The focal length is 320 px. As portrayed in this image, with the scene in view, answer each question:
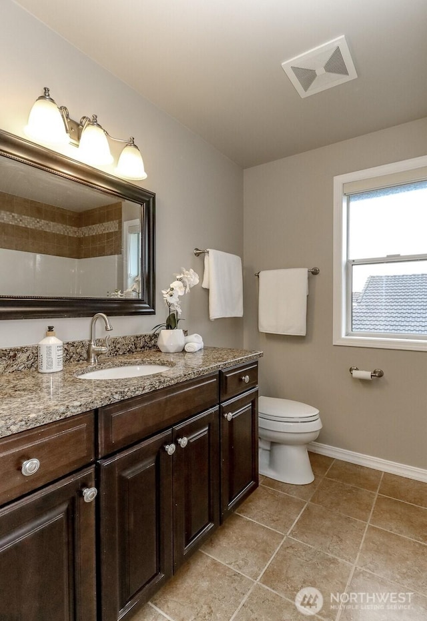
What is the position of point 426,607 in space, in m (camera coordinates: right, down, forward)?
(0.79, 1.11, 1.18)

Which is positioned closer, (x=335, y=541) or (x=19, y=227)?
(x=19, y=227)

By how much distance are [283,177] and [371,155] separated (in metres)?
0.65

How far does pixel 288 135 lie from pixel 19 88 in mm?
1675

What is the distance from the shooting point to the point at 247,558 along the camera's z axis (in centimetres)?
141

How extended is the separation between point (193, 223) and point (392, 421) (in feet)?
6.34

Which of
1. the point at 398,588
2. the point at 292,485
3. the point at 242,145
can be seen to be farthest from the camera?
the point at 242,145

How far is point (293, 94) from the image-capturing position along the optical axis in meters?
1.81

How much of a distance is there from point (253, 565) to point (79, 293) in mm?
1428

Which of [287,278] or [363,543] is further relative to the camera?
[287,278]

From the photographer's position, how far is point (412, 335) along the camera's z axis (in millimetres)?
2156

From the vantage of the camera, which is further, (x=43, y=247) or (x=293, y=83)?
(x=293, y=83)

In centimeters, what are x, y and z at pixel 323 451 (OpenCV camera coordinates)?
(85, 108, 244)

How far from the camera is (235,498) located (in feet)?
5.30

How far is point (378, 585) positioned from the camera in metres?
1.28

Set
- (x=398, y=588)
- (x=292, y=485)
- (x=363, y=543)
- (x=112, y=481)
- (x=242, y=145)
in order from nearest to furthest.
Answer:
(x=112, y=481)
(x=398, y=588)
(x=363, y=543)
(x=292, y=485)
(x=242, y=145)

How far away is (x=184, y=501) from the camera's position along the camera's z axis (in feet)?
4.10

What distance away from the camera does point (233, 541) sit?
59.6 inches

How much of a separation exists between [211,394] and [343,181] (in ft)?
6.15

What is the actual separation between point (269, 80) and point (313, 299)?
147cm

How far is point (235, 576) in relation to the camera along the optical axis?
1320 millimetres

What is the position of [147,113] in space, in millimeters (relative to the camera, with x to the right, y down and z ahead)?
(-386, -1147, 1848)

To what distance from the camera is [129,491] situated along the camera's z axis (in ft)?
3.36
